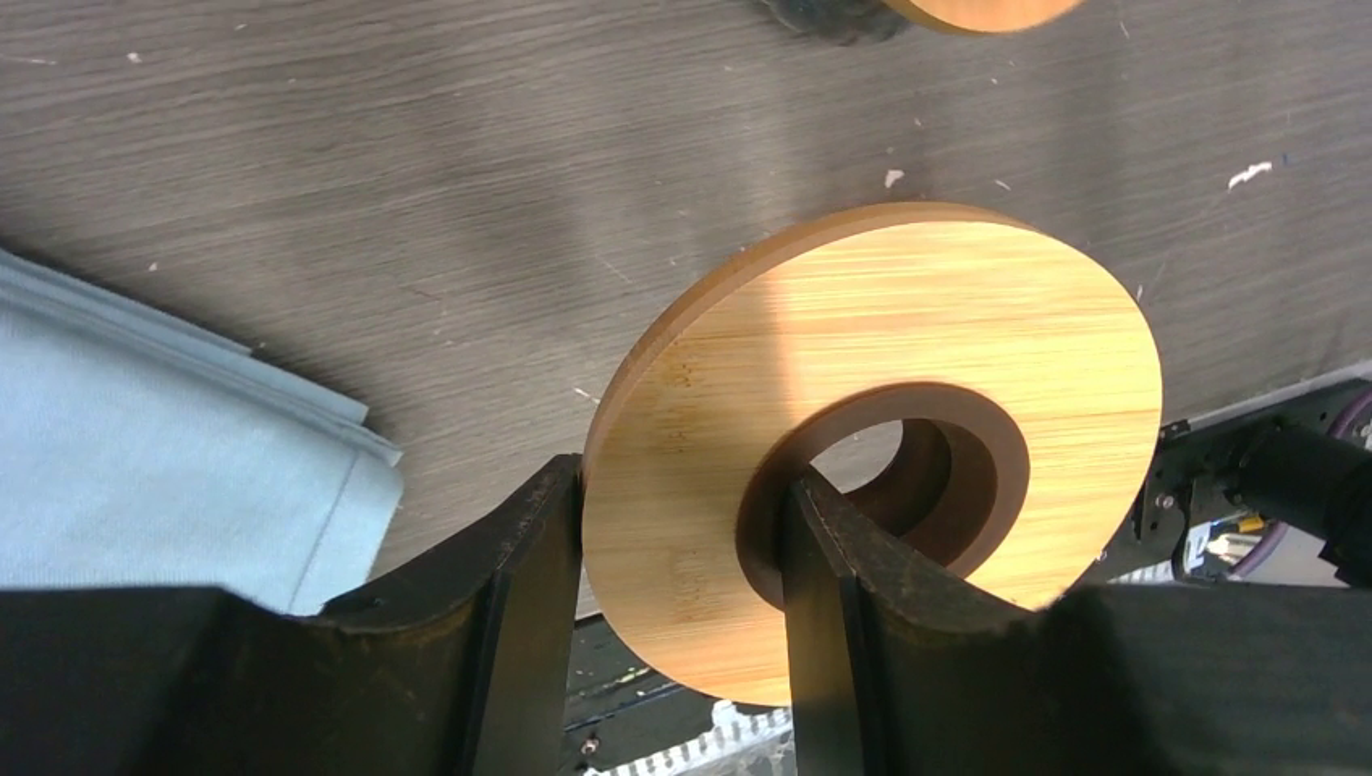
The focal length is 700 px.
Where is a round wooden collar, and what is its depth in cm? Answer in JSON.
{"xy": [916, 314], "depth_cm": 11.7}
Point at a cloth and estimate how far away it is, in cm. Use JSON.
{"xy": [198, 472], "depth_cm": 24.4}
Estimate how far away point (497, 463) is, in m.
0.328
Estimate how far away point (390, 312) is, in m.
0.292
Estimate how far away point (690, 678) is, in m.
0.157
